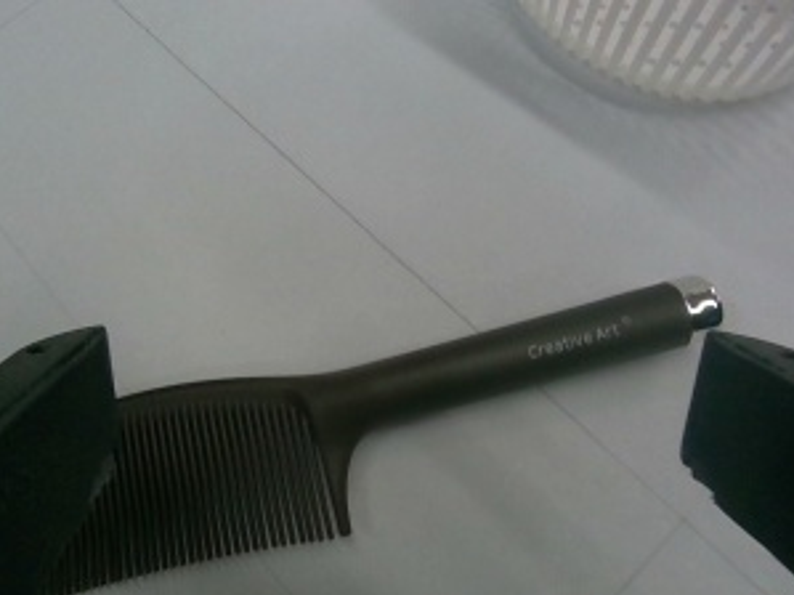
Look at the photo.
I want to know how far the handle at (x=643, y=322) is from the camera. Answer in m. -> Depth: 0.155 m.
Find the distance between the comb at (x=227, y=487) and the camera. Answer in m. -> 0.164 m.
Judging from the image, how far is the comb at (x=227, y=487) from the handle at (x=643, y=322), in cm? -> My estimate is 12.4 cm.
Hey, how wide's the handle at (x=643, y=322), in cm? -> 1.6 cm, roughly.
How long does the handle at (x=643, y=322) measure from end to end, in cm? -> Around 10.7 cm long.
